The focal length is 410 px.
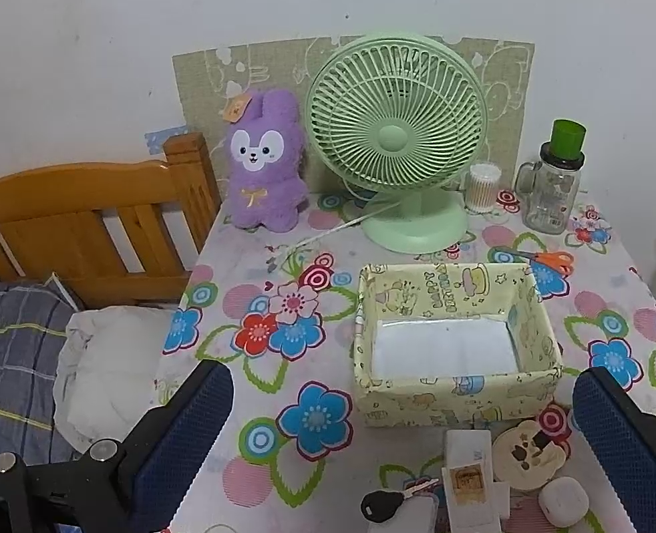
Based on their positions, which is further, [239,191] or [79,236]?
[79,236]

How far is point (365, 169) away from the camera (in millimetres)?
494

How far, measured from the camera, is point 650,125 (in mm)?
586

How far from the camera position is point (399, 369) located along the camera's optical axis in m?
0.46

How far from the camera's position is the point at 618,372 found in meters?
0.41

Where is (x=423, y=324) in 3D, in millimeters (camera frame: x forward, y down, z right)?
(501, 73, 118)

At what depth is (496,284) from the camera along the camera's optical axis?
45.4cm

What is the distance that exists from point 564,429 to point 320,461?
26.9 centimetres

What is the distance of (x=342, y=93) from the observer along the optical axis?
1.404ft

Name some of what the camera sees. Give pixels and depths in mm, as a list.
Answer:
- yellow box (456, 346): 474 mm
- table (235, 287): 601 mm

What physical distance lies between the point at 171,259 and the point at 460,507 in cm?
76.0

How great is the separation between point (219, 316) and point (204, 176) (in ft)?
0.91

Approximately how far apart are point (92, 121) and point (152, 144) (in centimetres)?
14.6

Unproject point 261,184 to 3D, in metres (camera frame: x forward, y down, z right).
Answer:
(0.636, -0.127, -0.107)

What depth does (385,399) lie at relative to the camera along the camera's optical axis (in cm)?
36.1

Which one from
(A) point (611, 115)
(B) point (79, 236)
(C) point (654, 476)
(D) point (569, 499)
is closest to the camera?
(C) point (654, 476)

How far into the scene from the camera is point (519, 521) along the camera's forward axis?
315 millimetres

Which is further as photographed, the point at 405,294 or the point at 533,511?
the point at 405,294
